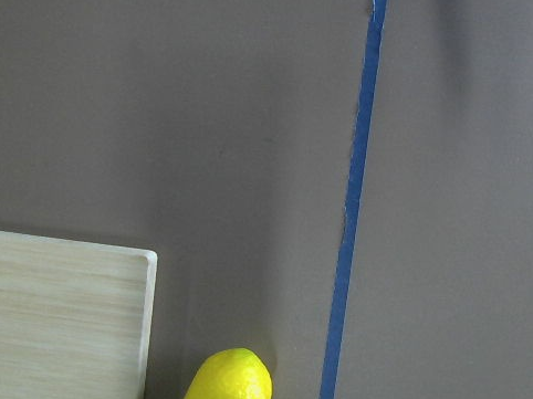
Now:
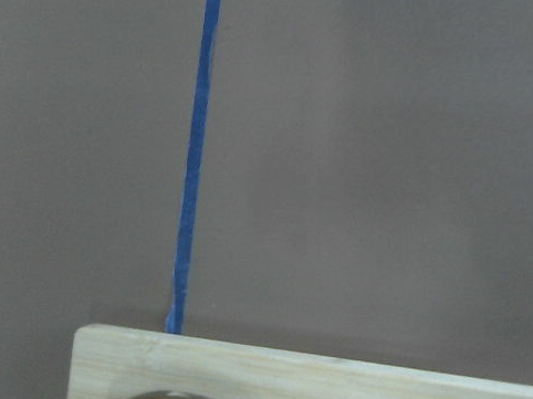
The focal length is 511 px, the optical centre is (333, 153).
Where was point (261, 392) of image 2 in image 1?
out of view
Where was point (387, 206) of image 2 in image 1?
out of view
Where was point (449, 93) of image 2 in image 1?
[5, 12]
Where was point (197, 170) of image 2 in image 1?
out of view
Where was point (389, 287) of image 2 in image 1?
out of view
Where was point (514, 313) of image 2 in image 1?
[43, 186]
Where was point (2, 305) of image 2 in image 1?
out of view
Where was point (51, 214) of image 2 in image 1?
out of view
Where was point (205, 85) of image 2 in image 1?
out of view
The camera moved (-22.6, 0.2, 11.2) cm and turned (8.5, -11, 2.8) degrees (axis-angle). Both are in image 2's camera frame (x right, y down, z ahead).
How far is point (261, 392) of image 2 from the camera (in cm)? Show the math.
Same point in image 1: out of view, so can't triangulate
Depth ~ 27.8 cm
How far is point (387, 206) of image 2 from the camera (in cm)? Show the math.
Same point in image 1: out of view, so can't triangulate
Depth ~ 29.2 cm
